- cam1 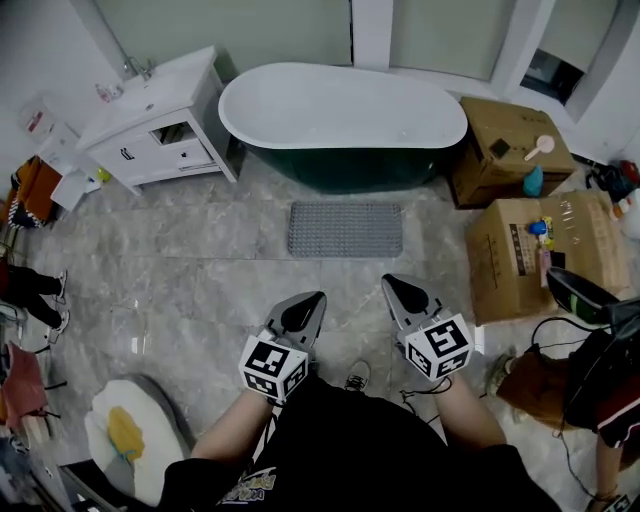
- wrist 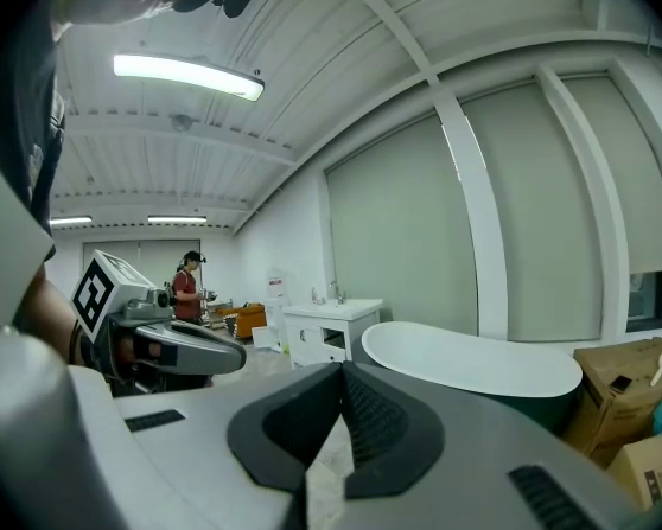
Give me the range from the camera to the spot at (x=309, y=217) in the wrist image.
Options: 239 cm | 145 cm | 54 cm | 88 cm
239 cm

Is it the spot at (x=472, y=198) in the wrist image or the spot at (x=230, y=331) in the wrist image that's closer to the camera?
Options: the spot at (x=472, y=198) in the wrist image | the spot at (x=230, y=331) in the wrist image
the spot at (x=472, y=198) in the wrist image

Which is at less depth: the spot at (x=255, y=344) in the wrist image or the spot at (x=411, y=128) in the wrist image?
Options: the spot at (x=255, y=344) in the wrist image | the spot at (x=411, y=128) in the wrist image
the spot at (x=411, y=128) in the wrist image

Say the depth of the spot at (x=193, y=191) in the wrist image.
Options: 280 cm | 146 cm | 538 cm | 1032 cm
280 cm

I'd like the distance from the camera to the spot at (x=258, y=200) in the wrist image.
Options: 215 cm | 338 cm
338 cm

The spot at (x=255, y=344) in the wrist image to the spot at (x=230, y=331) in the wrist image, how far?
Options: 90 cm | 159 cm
90 cm

